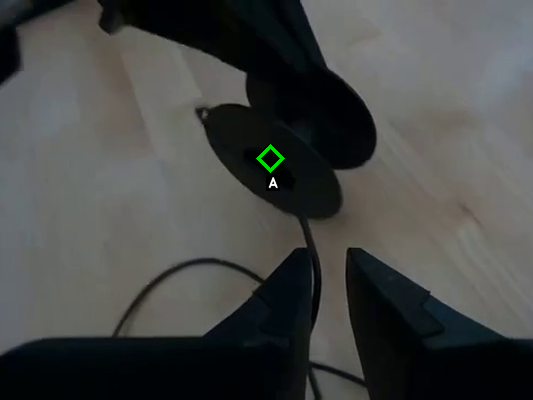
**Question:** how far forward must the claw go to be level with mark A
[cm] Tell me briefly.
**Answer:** Roughly 6.0 cm.

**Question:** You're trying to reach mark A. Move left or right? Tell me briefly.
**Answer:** Left.

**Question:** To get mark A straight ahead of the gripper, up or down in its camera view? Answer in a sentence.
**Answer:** Shift up, then it points at mark A.

